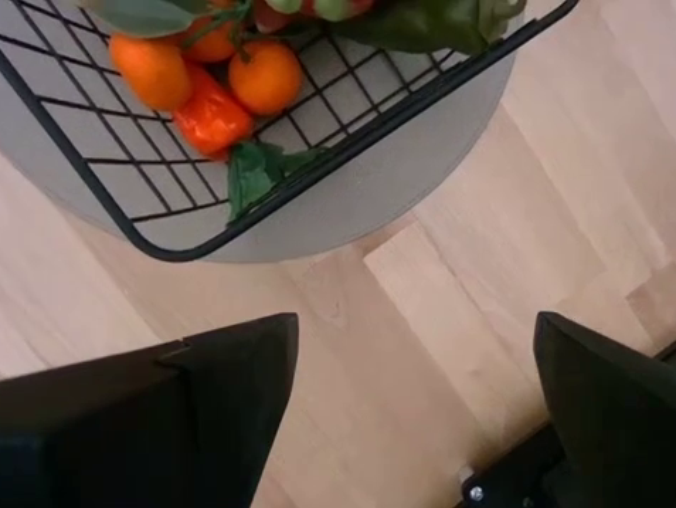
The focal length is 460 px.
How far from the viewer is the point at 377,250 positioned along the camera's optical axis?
31.6 cm

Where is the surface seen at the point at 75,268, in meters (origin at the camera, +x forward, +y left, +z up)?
(0.312, 0.170, -0.010)

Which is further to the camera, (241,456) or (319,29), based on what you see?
(319,29)

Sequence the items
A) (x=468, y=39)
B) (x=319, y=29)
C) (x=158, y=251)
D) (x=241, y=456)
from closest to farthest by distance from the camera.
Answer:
(x=241, y=456), (x=158, y=251), (x=468, y=39), (x=319, y=29)

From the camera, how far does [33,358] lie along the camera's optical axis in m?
0.316

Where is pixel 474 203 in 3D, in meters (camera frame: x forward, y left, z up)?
(0.316, -0.096, 0.035)

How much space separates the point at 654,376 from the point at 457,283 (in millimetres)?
253

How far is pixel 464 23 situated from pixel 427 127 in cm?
8.7

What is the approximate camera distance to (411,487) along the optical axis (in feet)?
1.078

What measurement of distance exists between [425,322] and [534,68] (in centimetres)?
19.3

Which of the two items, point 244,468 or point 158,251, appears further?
point 158,251

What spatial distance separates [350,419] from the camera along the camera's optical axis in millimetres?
324

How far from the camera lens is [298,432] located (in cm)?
32.4

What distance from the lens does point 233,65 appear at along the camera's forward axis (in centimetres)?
26.7

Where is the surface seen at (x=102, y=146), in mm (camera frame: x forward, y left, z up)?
(307, 151, 69)

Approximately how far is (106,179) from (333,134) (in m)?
0.150

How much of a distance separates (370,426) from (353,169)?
0.180 metres

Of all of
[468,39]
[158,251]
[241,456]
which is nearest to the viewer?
[241,456]

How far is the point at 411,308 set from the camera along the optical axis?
320 mm

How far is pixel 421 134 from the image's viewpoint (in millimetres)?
311

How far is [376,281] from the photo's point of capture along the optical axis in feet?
1.043

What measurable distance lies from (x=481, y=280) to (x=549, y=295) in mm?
53

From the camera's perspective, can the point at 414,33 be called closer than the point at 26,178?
Yes
